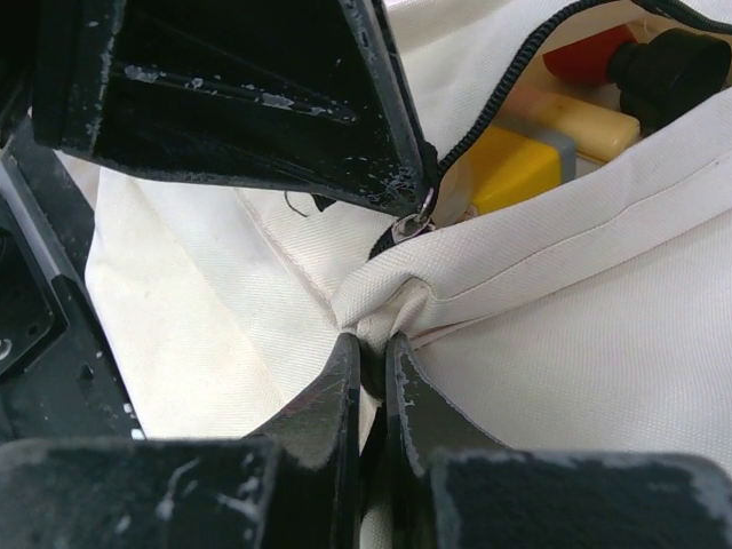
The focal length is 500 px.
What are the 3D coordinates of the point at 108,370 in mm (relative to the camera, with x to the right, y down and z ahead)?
(-146, 54, 286)

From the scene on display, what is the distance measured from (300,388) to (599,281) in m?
0.107

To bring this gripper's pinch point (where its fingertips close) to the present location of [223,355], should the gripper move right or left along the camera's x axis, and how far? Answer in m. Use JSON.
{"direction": "left", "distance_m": 0.060}

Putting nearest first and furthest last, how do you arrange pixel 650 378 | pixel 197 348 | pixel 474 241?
pixel 474 241 < pixel 650 378 < pixel 197 348

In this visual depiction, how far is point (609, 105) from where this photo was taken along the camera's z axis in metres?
0.173

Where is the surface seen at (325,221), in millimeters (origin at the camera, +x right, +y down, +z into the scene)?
(-14, -18, 171)

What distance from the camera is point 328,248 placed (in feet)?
0.551

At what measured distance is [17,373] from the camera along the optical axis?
0.305m

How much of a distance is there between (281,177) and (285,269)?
63mm

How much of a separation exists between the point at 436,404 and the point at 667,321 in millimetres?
106

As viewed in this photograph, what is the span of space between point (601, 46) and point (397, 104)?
10.7 cm

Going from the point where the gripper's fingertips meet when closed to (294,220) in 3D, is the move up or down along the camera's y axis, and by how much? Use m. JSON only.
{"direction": "up", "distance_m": 0.041}

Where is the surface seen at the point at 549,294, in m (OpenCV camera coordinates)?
(0.063, 0.007, 0.166)

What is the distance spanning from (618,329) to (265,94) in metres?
0.130

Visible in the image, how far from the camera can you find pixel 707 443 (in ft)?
0.453

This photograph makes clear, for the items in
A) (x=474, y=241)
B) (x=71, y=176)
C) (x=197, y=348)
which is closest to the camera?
(x=474, y=241)

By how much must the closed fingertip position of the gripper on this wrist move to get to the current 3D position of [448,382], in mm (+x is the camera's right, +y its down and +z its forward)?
(24, 14, 14)

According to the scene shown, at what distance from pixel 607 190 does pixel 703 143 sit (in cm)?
3.9

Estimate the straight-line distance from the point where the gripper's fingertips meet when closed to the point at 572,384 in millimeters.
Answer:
64

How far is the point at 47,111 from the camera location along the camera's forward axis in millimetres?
87

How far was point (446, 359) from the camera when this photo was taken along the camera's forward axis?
0.166 metres

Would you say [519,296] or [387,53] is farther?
[519,296]

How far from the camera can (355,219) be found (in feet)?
0.543

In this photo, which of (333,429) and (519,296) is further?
(519,296)

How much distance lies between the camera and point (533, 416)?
0.154m

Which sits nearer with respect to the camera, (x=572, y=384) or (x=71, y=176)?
(x=572, y=384)

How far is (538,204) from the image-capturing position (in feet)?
0.434
